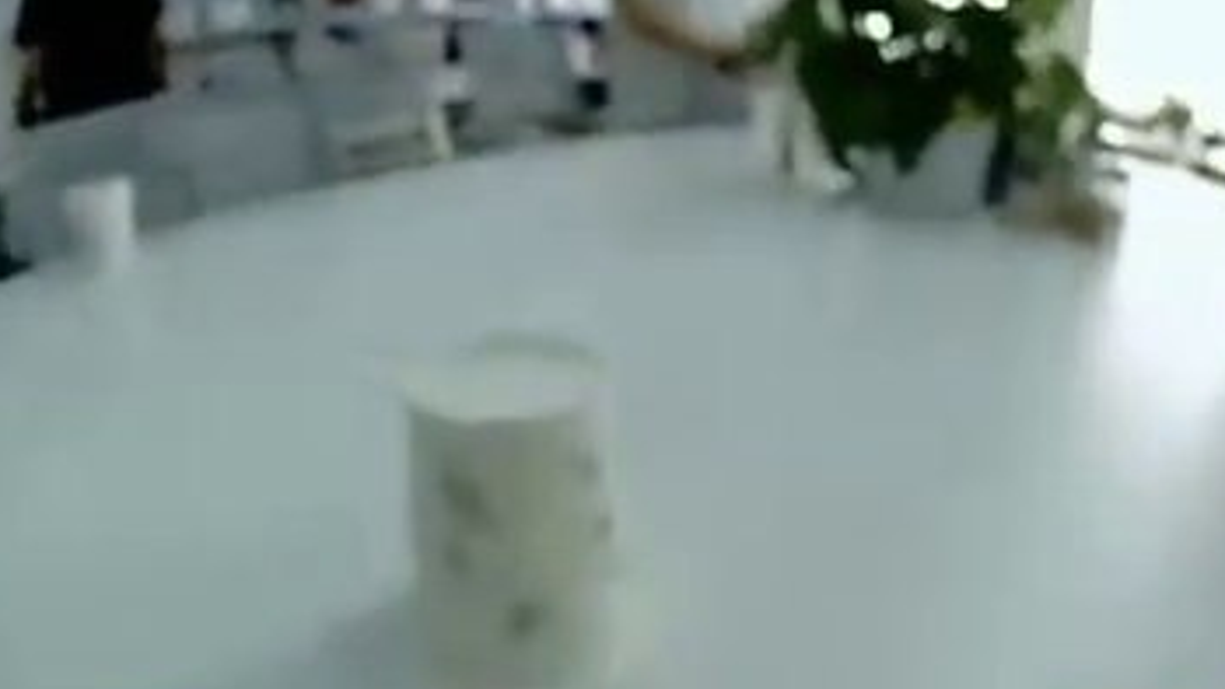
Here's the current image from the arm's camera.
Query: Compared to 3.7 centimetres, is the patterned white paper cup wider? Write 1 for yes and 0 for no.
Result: 1
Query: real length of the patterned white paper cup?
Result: 9.5 centimetres.
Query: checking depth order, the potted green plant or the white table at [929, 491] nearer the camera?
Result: The white table.
